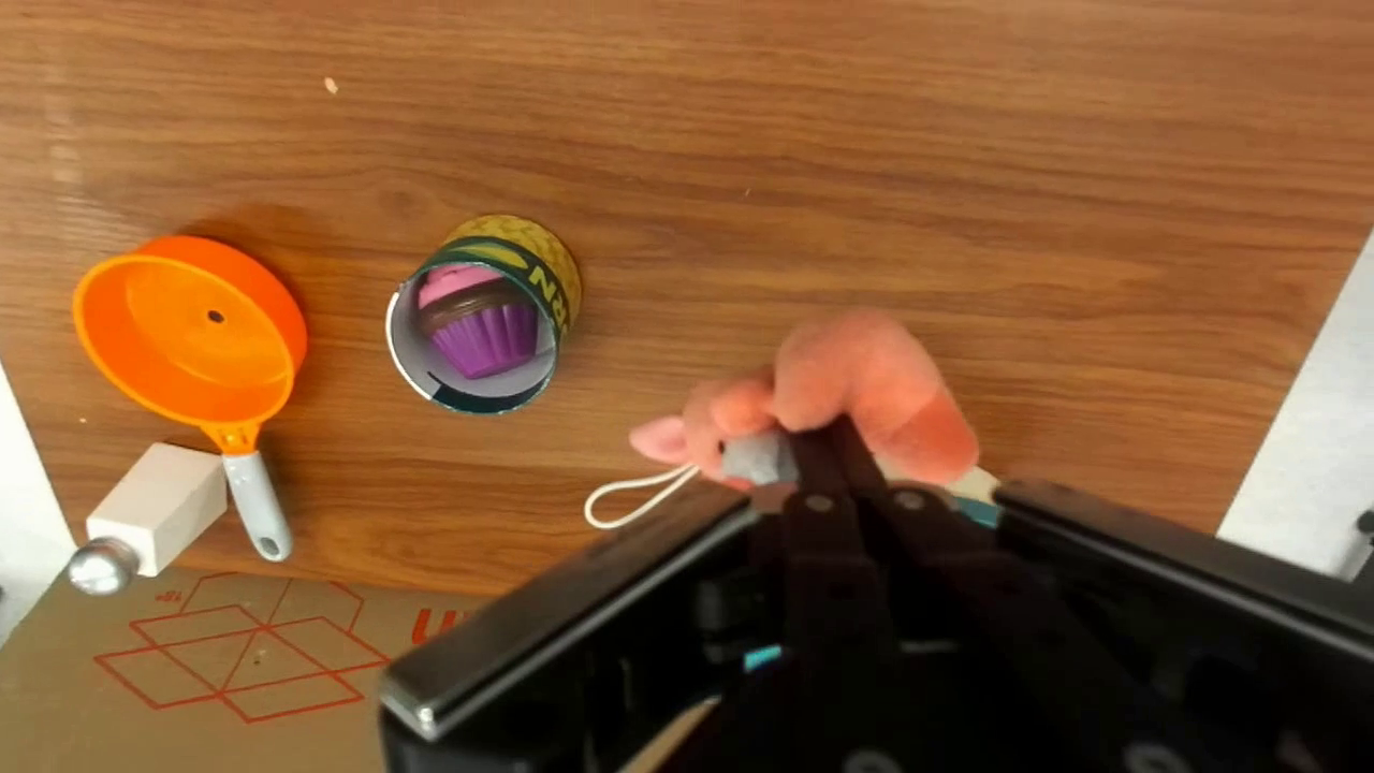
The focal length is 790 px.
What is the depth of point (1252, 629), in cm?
9.7
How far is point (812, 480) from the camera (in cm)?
13.4
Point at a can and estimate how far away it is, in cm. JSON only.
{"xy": [502, 243], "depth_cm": 29.8}
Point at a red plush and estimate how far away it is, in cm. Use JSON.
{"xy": [851, 366], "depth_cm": 16.6}
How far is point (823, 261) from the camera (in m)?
0.33
